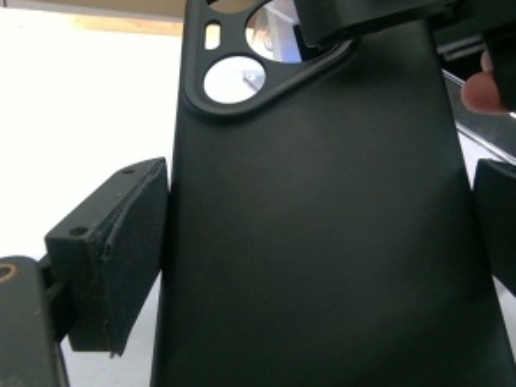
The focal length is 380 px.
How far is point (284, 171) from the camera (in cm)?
9.2
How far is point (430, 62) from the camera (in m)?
0.10
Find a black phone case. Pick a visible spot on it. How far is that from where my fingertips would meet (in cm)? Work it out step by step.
Where the fingertips would meet: at (314, 182), depth ≈ 11.2 cm
Black phone case: at (328, 291), depth ≈ 8.3 cm
Forward = object depth − fingertip depth = 8.3 − 11.2 = -2.9 cm
Right of the fingertips ≈ 0.1 cm
Down from the fingertips ≈ 2.3 cm
Straight-line distance = √(forward² + right² + down²) = √((-2.9)² + 0.1² + 2.3²) = 3.7 cm
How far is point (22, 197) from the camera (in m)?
0.18
